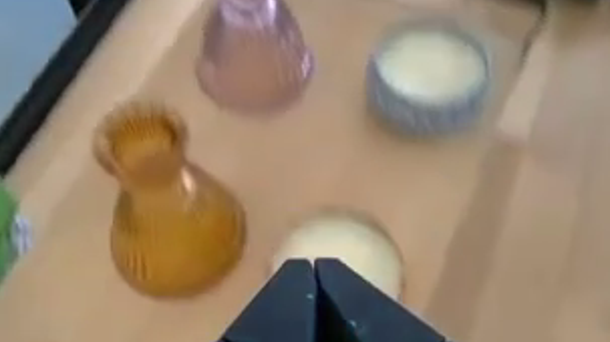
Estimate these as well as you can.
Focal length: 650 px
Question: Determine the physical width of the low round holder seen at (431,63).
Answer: Around 6.1 cm.

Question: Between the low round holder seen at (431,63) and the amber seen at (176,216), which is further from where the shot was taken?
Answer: The low round holder.

